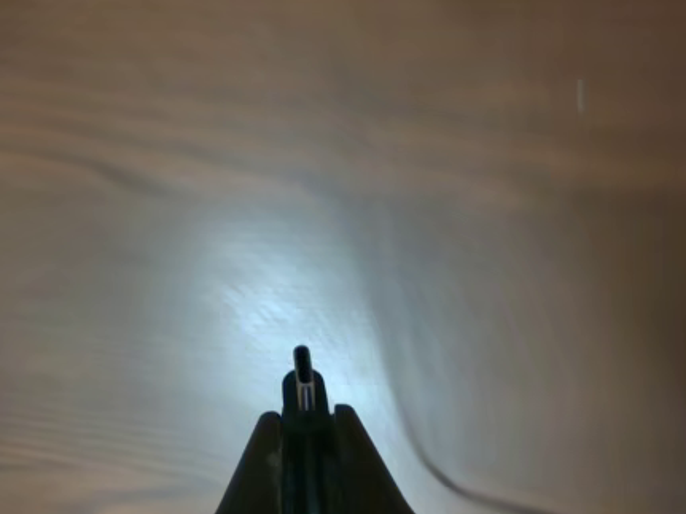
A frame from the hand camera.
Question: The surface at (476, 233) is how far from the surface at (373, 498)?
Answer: Estimated: 18.3 cm.

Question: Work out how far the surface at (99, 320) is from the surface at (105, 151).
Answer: Looks like 9.1 cm.

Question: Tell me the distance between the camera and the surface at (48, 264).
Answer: Depth: 25.0 cm.

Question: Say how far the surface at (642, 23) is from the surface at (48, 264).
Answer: They're about 28.0 cm apart.

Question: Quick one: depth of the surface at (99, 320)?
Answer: Maybe 26.1 cm.

